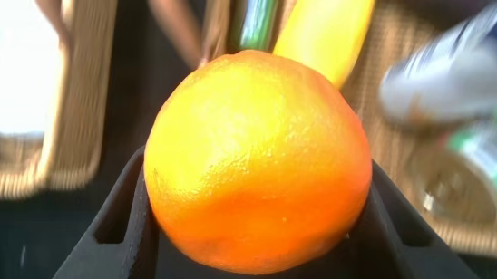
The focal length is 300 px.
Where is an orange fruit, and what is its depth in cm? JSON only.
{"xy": [258, 161], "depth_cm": 7.3}
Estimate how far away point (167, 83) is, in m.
0.25
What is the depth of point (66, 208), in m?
0.25
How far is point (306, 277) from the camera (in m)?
0.24
